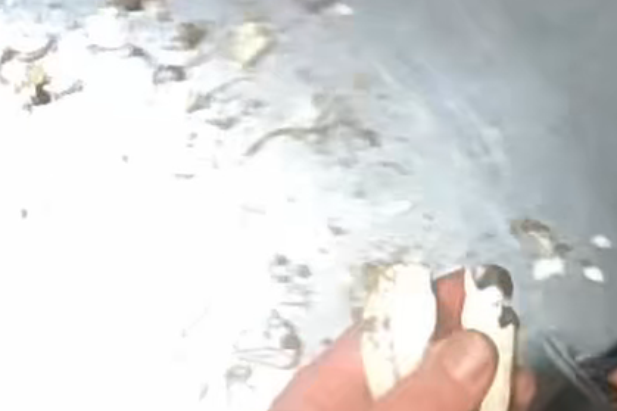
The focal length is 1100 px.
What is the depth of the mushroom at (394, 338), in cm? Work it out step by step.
Endpoints: (390, 266), (384, 395)
Real span ~ 4.2 cm
Apparent span = sqrt((390 - 384)**2 + (395 - 266)**2) = 129 px
Distance from the camera = focal length * real span / apparent span = 1100 * 4.2 / 129 = 35.8 cm
